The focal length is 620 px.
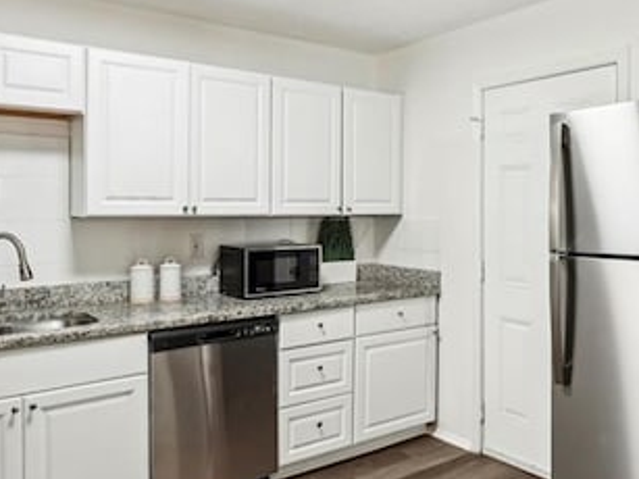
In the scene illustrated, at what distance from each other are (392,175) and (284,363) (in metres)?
1.40

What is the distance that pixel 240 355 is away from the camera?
9.66ft

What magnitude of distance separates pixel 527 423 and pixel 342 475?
39.5 inches

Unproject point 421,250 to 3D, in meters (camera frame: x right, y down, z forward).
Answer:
(0.65, 0.07, 3.81)

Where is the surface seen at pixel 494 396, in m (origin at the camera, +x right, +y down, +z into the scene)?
(0.98, 0.87, 3.38)

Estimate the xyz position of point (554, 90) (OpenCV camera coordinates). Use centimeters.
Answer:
(118, -75, 294)

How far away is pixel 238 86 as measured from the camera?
3.26 m

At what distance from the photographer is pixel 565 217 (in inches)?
78.4

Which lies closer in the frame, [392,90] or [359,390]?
[359,390]

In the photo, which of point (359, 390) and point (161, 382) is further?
point (359, 390)

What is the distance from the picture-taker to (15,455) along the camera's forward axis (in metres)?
2.46

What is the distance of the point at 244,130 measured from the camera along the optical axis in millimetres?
3291

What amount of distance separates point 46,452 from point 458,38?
9.43ft

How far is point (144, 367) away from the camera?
107 inches

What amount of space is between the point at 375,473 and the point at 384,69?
253 cm

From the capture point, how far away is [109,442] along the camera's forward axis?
2649 mm

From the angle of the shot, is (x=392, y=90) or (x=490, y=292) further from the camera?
(x=392, y=90)

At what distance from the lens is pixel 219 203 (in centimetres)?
325

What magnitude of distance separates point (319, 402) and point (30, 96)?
1963 mm

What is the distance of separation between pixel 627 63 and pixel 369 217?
197 cm

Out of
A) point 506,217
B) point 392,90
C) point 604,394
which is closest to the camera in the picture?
point 604,394

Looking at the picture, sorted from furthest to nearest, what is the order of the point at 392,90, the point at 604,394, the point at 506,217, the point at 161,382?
the point at 392,90
the point at 506,217
the point at 161,382
the point at 604,394

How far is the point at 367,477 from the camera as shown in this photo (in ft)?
10.5
